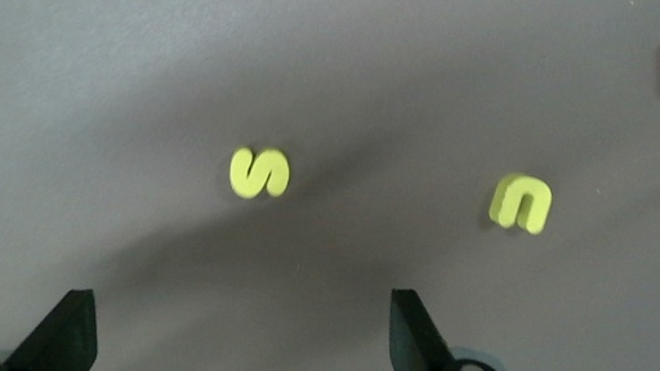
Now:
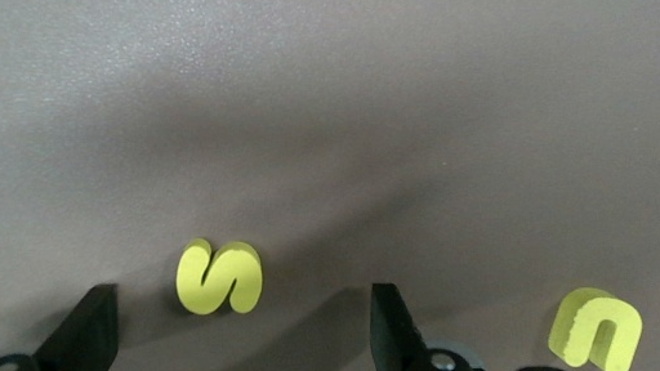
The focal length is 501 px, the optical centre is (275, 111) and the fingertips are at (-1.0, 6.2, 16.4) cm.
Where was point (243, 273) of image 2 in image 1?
[276, 166]
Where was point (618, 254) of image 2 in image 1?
[535, 148]
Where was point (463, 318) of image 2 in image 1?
[430, 198]
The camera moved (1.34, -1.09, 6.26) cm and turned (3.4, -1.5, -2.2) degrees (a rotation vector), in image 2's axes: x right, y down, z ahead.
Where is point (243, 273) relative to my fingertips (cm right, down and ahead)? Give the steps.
Match in image 1: (276, 166)
Lens distortion: small
Without the rotation = (276, 166) rotated by (-3.4, 1.5, 2.2) degrees = (286, 197)
Disparity in y = 197 - 273 = -76 px
Pixels from centre = 197 - 111 = 86 px
Depth = (focal length * move down - pixels from centre * move ahead) / disparity = (501 * (-1.09) - 86 * 6.26) / (-76) = (-546.09 - 538.36) / (-76) = -1084.45 / (-76) = 14.3 cm
Right of the camera = (x - centre x) * depth / focal length = (243 - 275) * 14.3 / 501 = -0.9 cm
Down from the camera = (y - centre y) * depth / focal length = (273 - 111) * 14.3 / 501 = 4.6 cm
From the fingertips = (right, down, depth) - fingertips = (-0.9, 4.6, 14.3) - (-1.0, 6.2, 16.4) = (0.1, -1.6, -2.1) cm
Between the fingers? maybe
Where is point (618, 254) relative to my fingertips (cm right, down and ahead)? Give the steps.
Match in image 1: (535, 148)
Lens distortion: small
Without the rotation = (535, 148) rotated by (-3.4, 1.5, 2.2) degrees = (552, 189)
Disparity in x = 552 - 618 = -66 px
Pixels from centre = 552 - 275 = 277 px
Depth = (focal length * move right - pixels from centre * move ahead) / disparity = (501 * 1.34 - 277 * 6.26) / (-66) = (671.34 - 1734.02) / (-66) = -1062.68 / (-66) = 16.1 cm
Right of the camera = (x - centre x) * depth / focal length = (618 - 275) * 16.1 / 501 = 11.0 cm
Down from the camera = (y - centre y) * depth / focal length = (254 - 111) * 16.1 / 501 = 4.6 cm
From the fingertips = (right, down, depth) - fingertips = (11.0, 4.6, 16.1) - (-1.0, 6.2, 16.4) = (12.0, -1.6, -0.3) cm
Between the fingers? no
